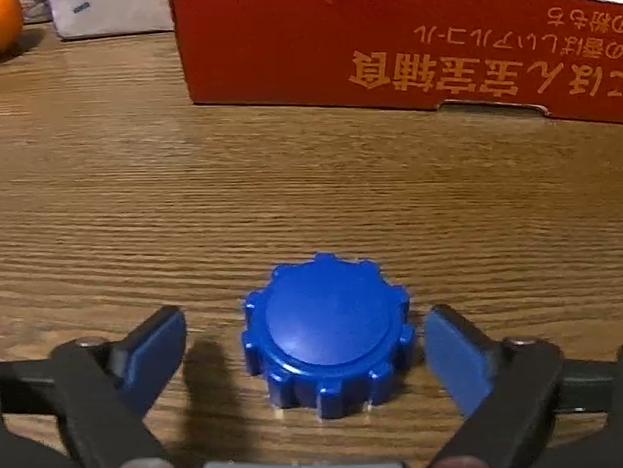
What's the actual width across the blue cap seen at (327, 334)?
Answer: ~5.0 centimeters
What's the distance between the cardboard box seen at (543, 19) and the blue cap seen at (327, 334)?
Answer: ~17.4 centimeters
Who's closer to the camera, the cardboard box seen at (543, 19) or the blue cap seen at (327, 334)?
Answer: the blue cap
